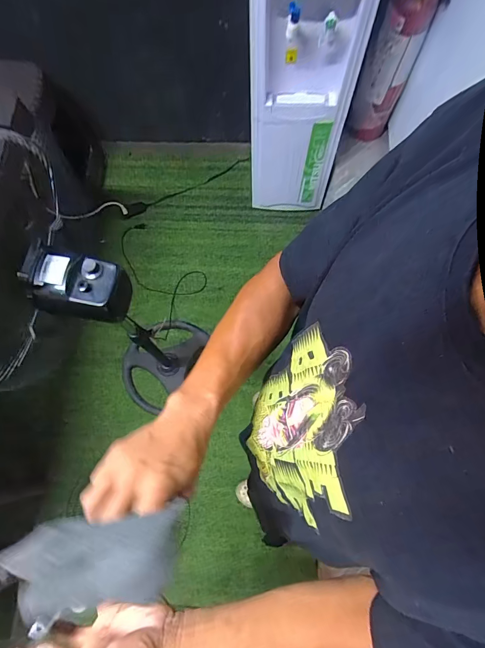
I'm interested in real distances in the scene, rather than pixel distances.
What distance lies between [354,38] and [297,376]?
3.358 ft

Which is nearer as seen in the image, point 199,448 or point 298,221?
point 199,448

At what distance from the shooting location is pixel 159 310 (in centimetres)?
150.6

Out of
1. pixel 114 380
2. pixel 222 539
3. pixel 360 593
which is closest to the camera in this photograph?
pixel 360 593

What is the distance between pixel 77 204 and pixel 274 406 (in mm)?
1499

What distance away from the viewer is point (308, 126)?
122.7cm

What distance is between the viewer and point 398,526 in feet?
0.54

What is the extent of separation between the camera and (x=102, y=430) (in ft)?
4.30

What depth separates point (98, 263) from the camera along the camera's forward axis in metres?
0.61

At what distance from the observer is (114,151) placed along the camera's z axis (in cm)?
170.6

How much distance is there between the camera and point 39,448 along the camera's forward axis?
1229 millimetres

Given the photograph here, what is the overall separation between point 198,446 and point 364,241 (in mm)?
224

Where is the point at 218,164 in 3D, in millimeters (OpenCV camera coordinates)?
(-113, -692, 1696)

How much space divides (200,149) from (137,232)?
48.9cm

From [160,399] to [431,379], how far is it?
1.27 metres

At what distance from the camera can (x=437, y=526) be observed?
152 mm

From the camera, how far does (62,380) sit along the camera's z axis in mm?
1335

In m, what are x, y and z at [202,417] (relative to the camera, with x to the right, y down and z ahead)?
(-0.040, 0.095, 0.324)

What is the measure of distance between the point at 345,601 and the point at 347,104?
1.29 m

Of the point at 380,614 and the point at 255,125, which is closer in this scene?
the point at 380,614

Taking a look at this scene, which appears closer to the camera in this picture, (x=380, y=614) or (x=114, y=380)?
(x=380, y=614)

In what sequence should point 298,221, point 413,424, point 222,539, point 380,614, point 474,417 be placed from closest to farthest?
point 474,417
point 413,424
point 380,614
point 222,539
point 298,221

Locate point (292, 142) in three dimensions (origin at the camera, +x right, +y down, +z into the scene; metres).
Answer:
(0.164, -0.581, 1.271)
